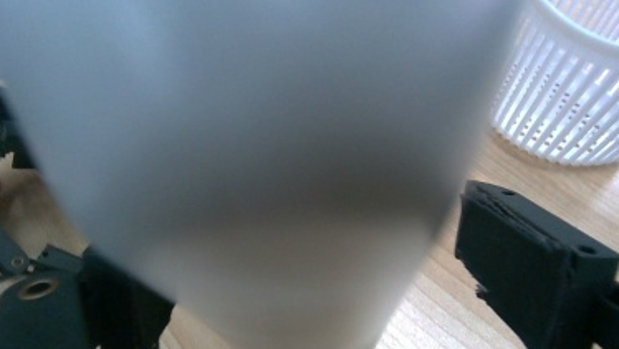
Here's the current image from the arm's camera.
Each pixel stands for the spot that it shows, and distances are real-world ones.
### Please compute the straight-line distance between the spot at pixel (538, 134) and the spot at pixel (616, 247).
7.6 centimeters

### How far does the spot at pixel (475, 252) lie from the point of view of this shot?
8.9 centimeters

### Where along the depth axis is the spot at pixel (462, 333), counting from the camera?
18.5 centimeters

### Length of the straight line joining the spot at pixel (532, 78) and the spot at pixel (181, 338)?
24.2 centimeters

